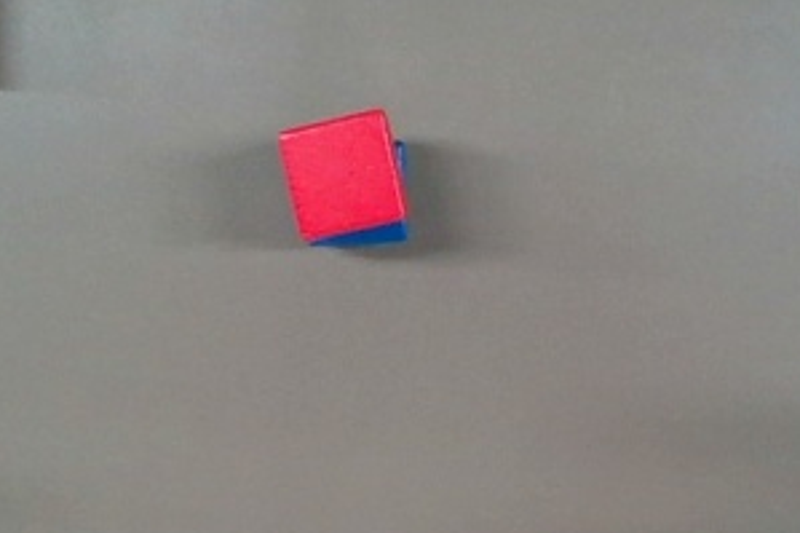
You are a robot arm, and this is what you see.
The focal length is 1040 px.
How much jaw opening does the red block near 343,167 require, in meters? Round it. 0.05
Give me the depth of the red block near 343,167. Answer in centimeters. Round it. 46
